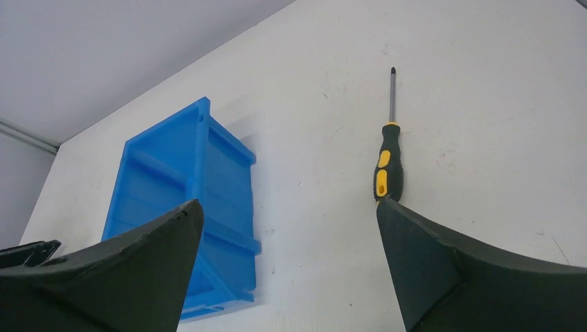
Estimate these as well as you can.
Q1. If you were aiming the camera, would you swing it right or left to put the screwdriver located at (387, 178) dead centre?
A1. Right.

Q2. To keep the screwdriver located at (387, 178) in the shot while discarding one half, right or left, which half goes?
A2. Left.

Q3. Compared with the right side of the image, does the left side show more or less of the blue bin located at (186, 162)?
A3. More.

